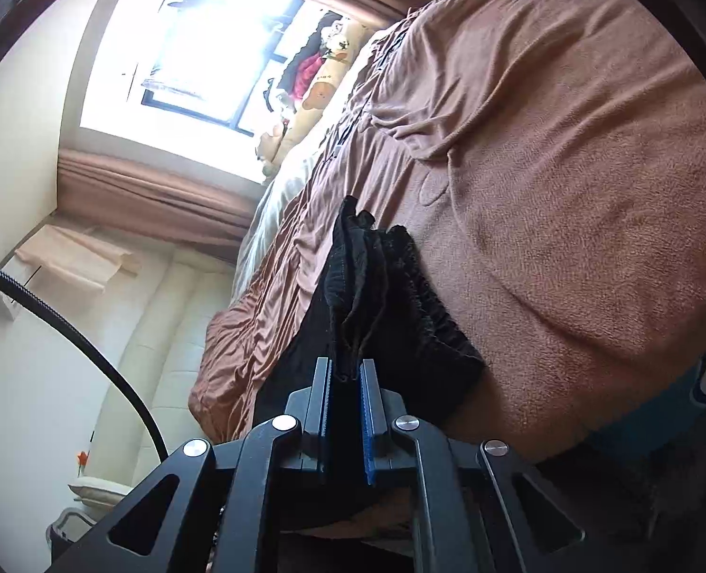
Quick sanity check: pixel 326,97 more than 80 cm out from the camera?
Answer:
Yes
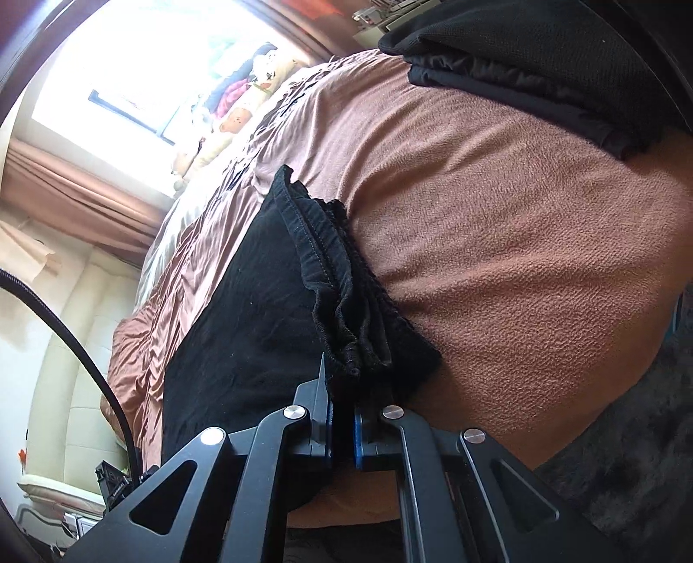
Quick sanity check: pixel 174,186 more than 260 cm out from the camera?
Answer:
No
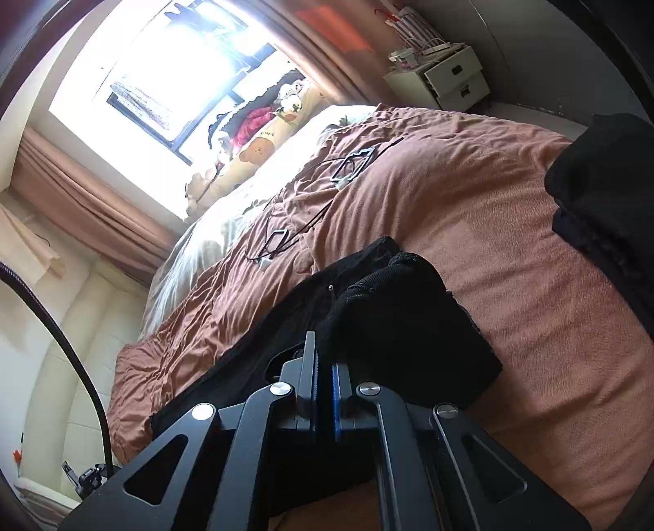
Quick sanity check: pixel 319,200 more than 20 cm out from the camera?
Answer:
Yes
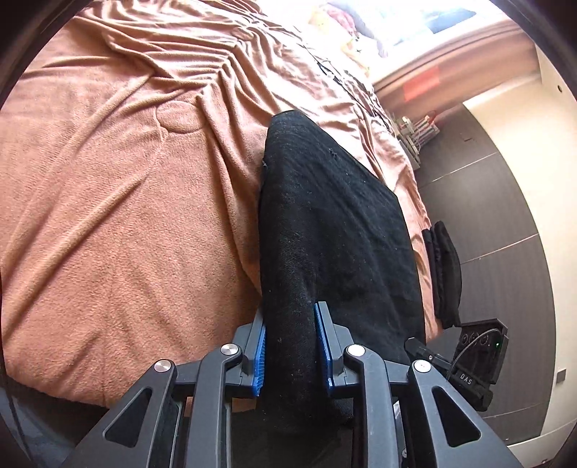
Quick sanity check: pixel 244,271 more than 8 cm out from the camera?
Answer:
Yes
